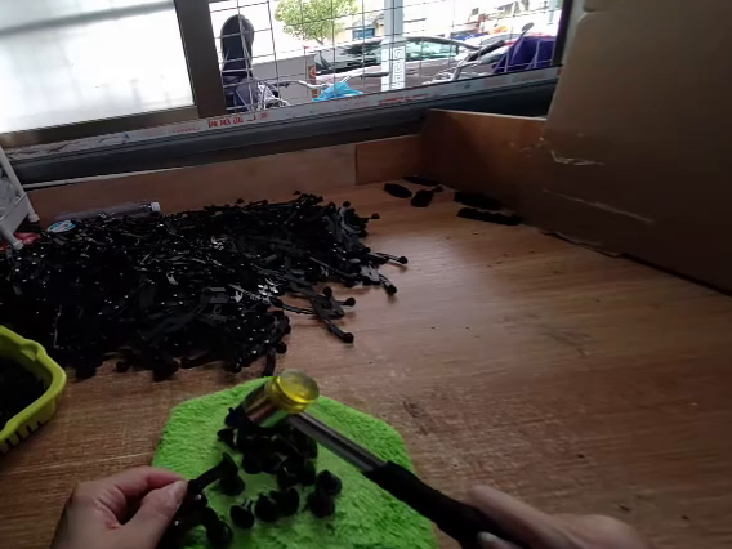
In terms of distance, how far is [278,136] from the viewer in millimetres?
846

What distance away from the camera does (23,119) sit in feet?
1.98

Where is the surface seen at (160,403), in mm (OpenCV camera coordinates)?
(-190, 176, 405)

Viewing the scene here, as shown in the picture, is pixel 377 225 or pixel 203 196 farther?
pixel 203 196

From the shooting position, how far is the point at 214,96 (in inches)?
28.77

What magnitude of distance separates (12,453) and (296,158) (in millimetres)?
848

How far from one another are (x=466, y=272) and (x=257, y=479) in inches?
17.49

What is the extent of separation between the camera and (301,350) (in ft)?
1.62

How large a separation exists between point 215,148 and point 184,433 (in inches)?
27.50

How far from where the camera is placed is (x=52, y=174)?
0.66 meters

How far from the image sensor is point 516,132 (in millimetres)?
793

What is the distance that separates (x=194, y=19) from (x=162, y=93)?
20.0 cm

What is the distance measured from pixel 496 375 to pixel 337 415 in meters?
0.17

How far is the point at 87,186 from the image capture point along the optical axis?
0.70 m

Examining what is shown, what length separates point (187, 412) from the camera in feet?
1.21

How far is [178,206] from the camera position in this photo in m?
0.83

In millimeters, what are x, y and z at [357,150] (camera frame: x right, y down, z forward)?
(2, -373, 986)

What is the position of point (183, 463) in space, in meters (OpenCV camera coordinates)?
(-0.133, 0.193, 0.331)

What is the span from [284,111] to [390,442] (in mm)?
770
